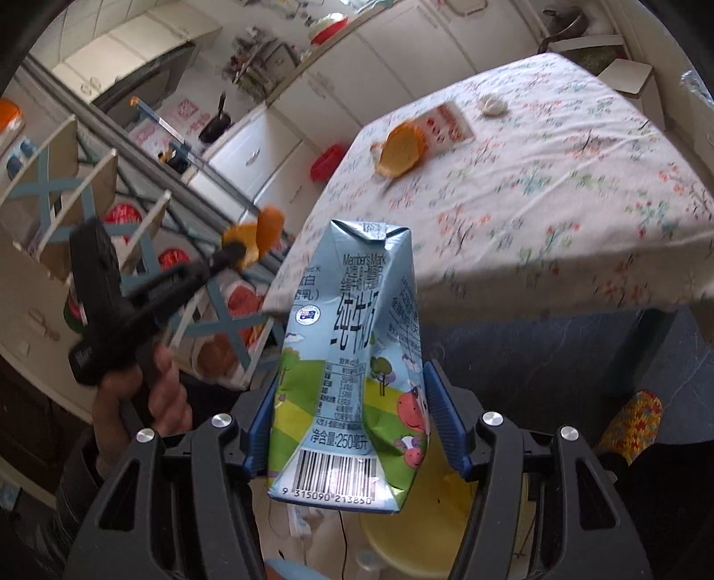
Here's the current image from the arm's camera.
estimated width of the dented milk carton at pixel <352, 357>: 5.6 cm
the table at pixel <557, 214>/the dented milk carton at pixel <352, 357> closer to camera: The dented milk carton
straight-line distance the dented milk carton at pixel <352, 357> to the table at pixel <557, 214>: 16.2 cm
